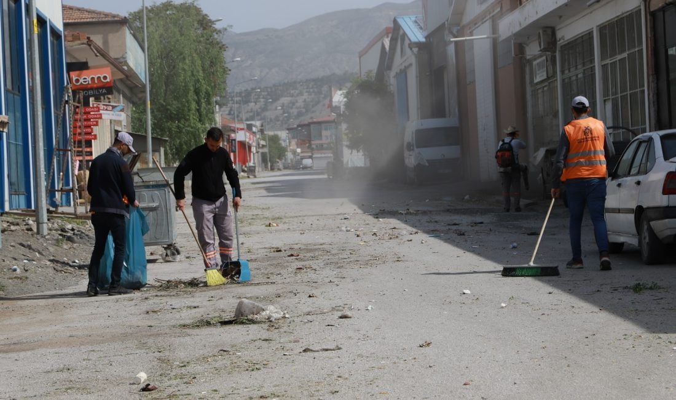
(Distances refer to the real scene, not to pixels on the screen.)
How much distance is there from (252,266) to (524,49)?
20330mm

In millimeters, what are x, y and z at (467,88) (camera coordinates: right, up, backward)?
(5583, 4814, -40000)

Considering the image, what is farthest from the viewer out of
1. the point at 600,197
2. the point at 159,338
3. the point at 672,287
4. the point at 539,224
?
the point at 539,224

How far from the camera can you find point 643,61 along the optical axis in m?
20.1

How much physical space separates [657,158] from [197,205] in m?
5.23

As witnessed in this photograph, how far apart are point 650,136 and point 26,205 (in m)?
16.0

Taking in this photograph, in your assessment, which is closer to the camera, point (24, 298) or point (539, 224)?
point (24, 298)

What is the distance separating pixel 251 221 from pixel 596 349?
16.8 m

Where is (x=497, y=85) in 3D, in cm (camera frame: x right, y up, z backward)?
(592, 425, -3441)

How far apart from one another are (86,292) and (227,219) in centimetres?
181

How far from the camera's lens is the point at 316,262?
12492 mm

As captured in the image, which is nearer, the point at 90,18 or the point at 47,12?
the point at 47,12

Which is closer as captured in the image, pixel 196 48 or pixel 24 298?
pixel 24 298

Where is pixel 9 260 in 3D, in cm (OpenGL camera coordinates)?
(-458, -84, -1292)

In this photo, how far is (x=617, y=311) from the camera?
24.1 feet

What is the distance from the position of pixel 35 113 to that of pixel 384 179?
33928 millimetres

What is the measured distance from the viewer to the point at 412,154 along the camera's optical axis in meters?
37.9

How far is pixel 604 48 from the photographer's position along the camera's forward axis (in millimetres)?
23000

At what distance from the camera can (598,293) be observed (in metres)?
8.36

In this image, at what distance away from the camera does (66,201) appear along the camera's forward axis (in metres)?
28.1

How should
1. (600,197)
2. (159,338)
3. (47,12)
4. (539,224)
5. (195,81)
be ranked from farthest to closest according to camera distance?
(195,81)
(47,12)
(539,224)
(600,197)
(159,338)

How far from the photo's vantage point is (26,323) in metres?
8.50

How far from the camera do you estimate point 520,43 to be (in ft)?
99.7
